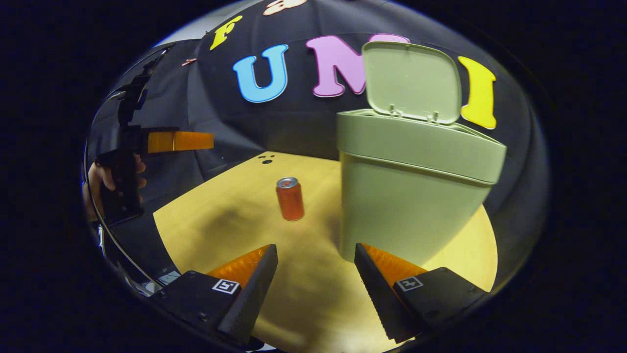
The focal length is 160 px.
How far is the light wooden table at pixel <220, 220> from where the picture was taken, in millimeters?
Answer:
410
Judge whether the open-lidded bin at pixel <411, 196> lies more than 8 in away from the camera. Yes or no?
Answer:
no
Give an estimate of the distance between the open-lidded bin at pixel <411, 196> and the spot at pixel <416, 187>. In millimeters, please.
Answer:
14
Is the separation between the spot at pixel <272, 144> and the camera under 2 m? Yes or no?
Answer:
yes
